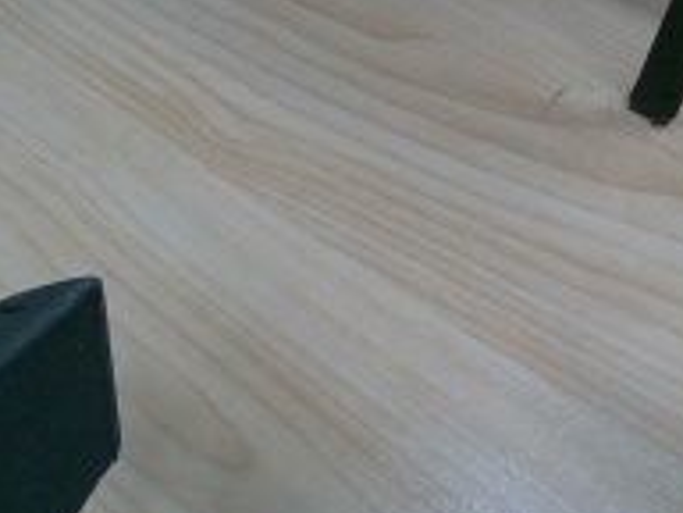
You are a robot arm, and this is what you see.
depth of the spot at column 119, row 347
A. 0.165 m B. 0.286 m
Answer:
A. 0.165 m
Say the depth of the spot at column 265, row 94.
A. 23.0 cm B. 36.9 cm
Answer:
A. 23.0 cm
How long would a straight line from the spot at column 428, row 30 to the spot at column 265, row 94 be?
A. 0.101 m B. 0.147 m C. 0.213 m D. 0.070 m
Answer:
D. 0.070 m
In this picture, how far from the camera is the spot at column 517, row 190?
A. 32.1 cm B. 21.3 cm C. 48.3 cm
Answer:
B. 21.3 cm
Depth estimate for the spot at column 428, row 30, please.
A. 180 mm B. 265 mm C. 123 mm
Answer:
B. 265 mm
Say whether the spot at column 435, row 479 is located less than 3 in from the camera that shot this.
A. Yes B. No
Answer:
B. No
